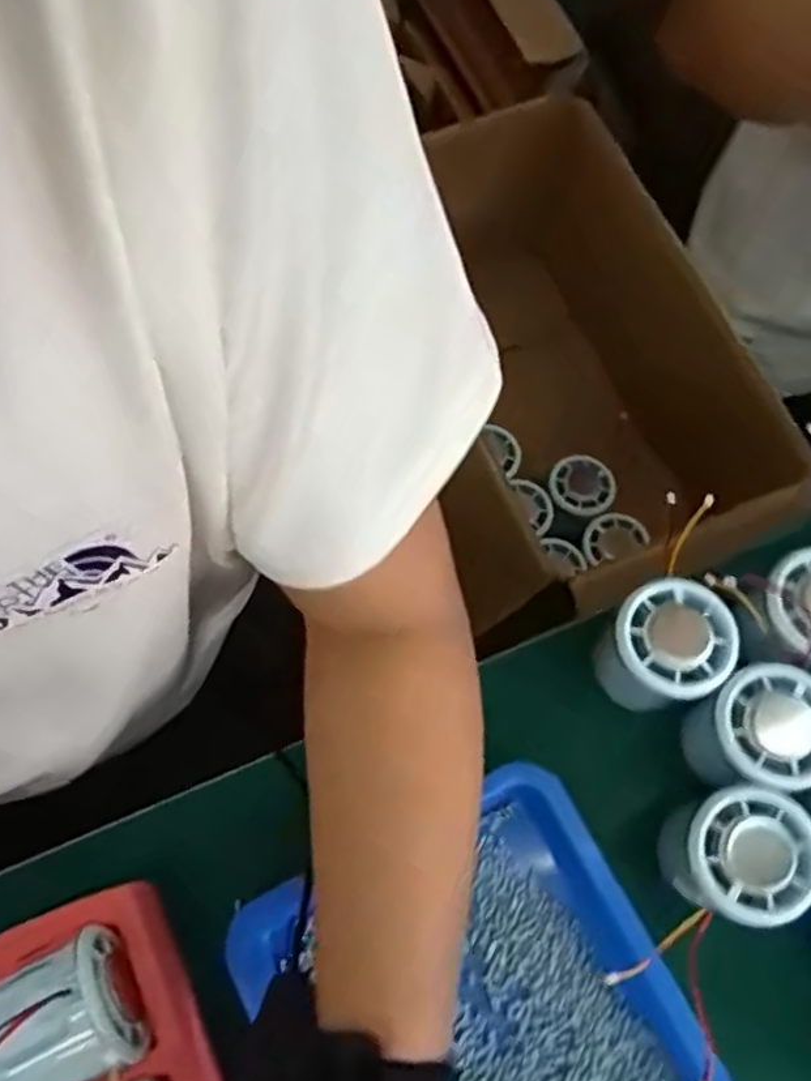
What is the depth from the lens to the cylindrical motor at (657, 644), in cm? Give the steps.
Edge pixels: (594, 648), (740, 647)
Actual size parallel to the image plane ~ 7.4 cm
Size in pixels = sqrt((740 - 594)**2 + (648 - 647)**2) = 146 px
Focal length ~ 780 px
Depth = focal length * actual size / size in pixels = 780 * 7.4 / 146 = 39.5 cm
